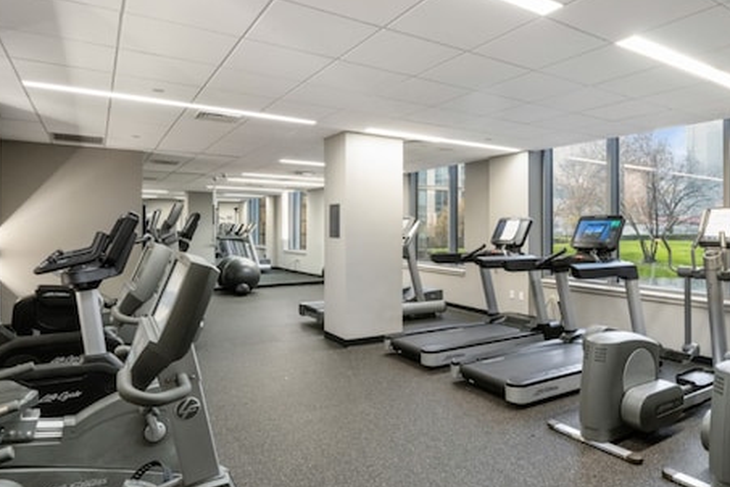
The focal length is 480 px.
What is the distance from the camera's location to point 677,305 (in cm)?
498

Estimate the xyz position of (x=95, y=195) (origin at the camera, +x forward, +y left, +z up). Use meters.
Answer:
(7.60, 3.92, 0.71)

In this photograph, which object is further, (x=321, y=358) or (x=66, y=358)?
(x=321, y=358)

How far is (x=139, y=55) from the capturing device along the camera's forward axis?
3.50 meters

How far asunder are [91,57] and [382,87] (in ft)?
6.92

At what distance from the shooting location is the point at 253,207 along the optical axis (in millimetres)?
16700

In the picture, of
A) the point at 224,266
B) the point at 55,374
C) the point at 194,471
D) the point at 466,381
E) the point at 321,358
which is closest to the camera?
the point at 194,471

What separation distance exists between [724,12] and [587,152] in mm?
4196

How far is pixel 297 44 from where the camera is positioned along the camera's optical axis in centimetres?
317

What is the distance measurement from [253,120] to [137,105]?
1098 millimetres

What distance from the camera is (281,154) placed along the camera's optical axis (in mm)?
7604

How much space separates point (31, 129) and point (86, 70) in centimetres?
314

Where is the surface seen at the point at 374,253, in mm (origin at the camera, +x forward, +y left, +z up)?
(6019, -144, -125)

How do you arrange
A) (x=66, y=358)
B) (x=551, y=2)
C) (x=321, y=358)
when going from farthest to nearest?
(x=321, y=358) > (x=66, y=358) > (x=551, y=2)

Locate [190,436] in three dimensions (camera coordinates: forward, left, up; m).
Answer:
(1.60, 0.54, -0.60)

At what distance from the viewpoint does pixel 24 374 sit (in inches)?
111

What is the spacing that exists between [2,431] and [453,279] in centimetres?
684

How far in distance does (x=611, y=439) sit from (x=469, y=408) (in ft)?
3.54

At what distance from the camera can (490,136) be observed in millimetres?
5921

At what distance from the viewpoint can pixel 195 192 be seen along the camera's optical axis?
44.2 feet

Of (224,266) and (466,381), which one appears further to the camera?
(224,266)

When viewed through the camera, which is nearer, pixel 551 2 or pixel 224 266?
pixel 551 2

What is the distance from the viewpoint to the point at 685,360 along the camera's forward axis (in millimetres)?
4635
